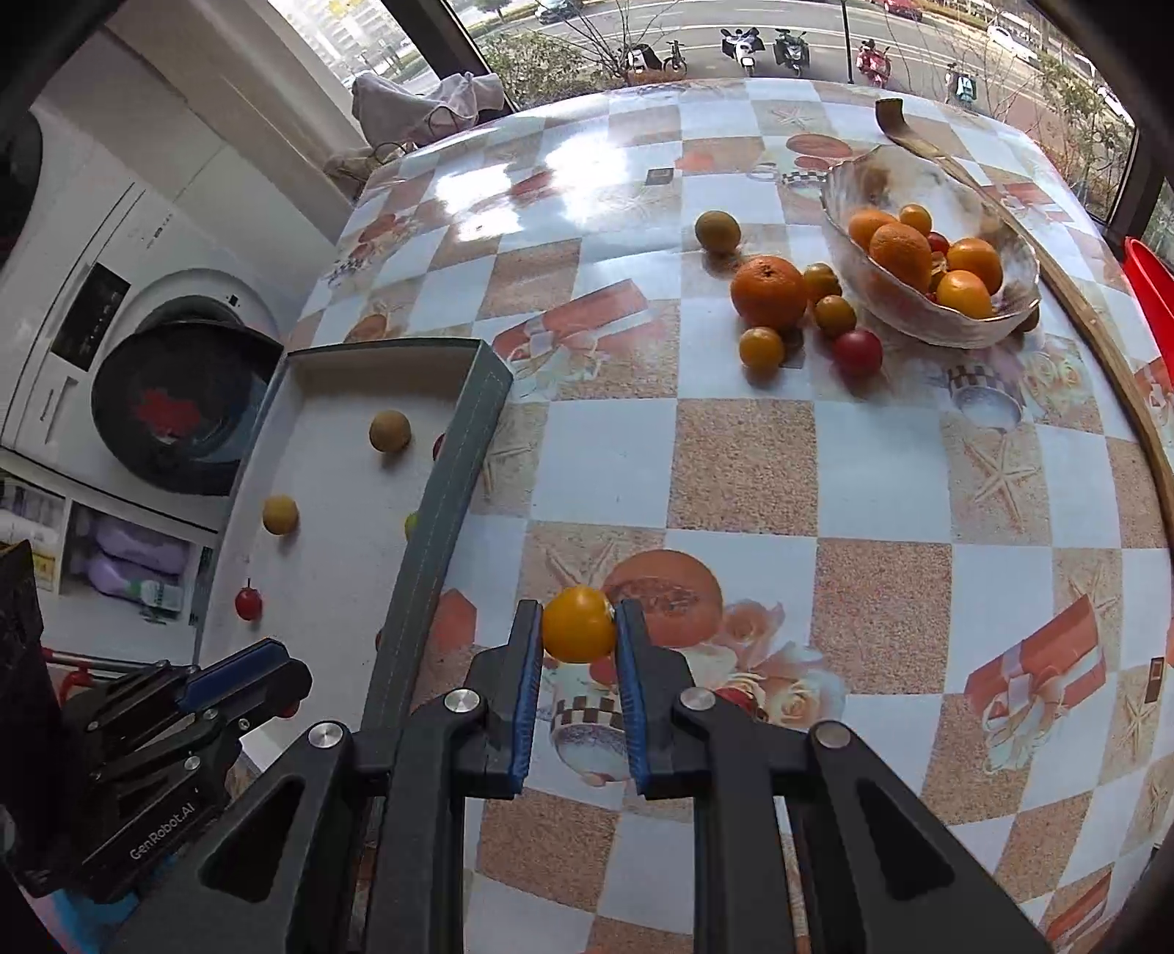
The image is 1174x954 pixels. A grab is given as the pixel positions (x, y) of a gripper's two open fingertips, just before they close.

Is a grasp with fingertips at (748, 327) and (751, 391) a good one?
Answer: Yes

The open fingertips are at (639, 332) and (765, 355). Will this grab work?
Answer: No

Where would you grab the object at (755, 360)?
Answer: [[752, 312], [771, 411]]

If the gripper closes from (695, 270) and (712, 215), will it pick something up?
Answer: Yes

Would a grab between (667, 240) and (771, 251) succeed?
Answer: Yes

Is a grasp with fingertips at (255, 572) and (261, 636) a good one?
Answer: Yes

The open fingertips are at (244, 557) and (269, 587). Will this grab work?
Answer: No

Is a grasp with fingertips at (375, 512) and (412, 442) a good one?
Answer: No

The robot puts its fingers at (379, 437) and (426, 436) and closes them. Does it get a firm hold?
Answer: Yes

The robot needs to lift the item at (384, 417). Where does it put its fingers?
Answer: [[381, 472], [420, 405]]

